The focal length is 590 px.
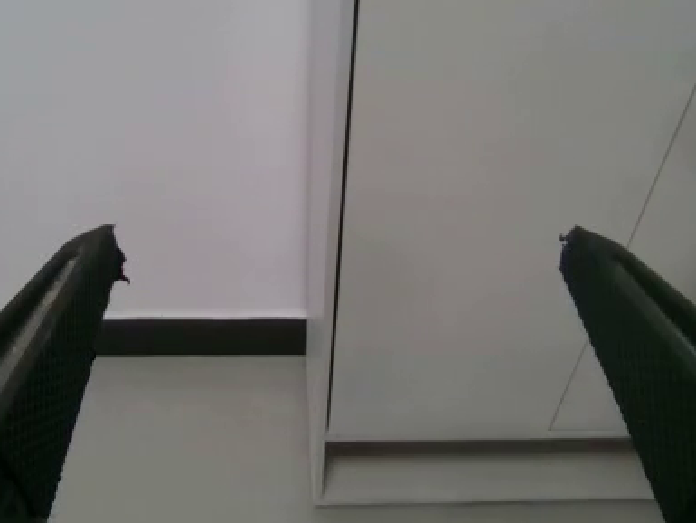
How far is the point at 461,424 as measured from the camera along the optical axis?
2.003 ft

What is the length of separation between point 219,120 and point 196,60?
0.070 m

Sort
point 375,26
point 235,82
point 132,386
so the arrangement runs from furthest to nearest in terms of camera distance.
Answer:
point 132,386, point 235,82, point 375,26

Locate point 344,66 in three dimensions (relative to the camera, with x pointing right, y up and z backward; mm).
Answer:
(-4, 124, -375)

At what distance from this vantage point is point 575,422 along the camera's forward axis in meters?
0.637

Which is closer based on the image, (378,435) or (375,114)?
(375,114)

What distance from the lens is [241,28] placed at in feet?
1.992

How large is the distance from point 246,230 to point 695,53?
1.638 ft

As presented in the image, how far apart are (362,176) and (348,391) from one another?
0.229 metres

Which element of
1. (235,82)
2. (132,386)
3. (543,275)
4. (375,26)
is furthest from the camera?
(132,386)

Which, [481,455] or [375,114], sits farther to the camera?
[481,455]

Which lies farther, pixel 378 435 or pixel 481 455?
pixel 481 455

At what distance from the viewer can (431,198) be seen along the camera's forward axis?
445 millimetres

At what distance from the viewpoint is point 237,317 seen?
811 millimetres

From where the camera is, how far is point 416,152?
42.2cm

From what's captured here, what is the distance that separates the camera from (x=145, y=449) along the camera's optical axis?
2.346ft

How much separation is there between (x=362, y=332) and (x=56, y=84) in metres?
0.429

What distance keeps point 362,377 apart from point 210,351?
1.157 feet

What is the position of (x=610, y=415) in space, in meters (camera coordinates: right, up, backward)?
(0.272, -0.162, -0.638)

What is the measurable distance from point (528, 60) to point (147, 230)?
1.660 feet

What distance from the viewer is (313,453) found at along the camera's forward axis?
63.2cm

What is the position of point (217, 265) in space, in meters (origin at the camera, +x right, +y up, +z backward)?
(-0.175, -0.004, -0.766)

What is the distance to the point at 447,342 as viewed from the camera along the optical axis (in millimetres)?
536
